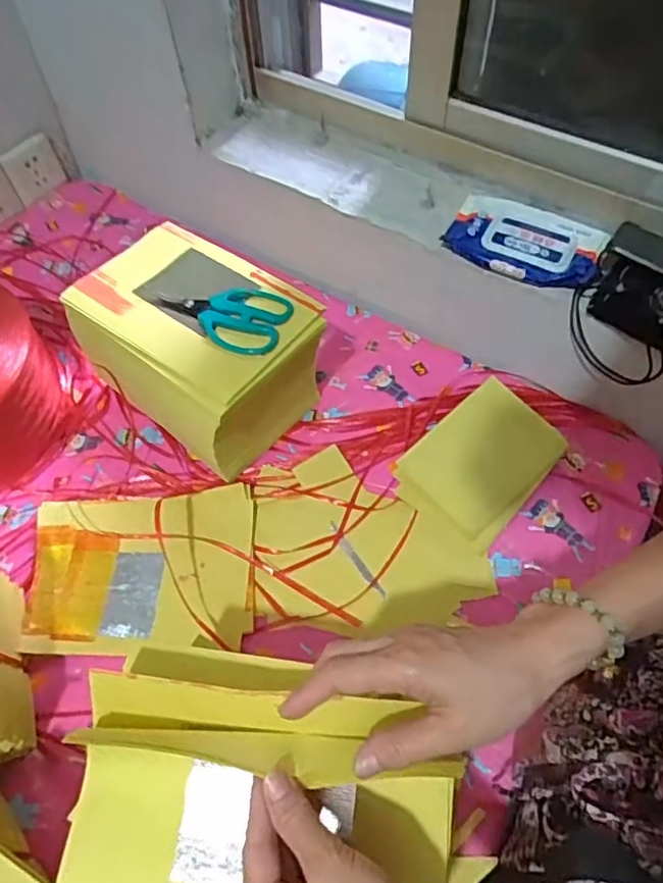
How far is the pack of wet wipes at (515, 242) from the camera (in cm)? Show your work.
Edges: (453, 220), (596, 267)
Physical size ≈ 17.3 cm
Size in the image = √((596 − 453)² + (267 − 220)²) = 151 px
Focal length ≈ 600 px
Distance from the camera = focal length × physical size ÷ size in the image = 600 × 17.3 ÷ 151 = 68.7 cm
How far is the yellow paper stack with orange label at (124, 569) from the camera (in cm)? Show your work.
Edges: (33, 569), (252, 569)
Physical size ≈ 23.1 cm
Size in the image = 252 − 33 = 219 px
Distance from the camera = focal length × physical size ÷ size in the image = 600 × 23.1 ÷ 219 = 63.3 cm
